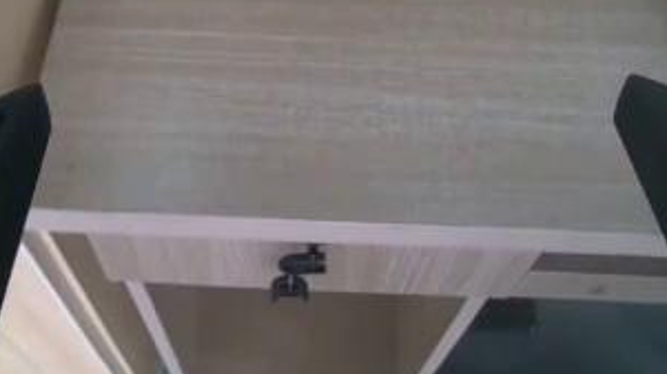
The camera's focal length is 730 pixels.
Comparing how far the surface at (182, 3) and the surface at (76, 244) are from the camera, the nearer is the surface at (182, 3).
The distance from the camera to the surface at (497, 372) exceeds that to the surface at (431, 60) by 60.4 centimetres.
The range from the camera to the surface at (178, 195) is 38.8 centimetres.
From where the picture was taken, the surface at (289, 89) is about 42.7 centimetres away.
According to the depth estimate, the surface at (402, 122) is 42.2 centimetres from the camera.
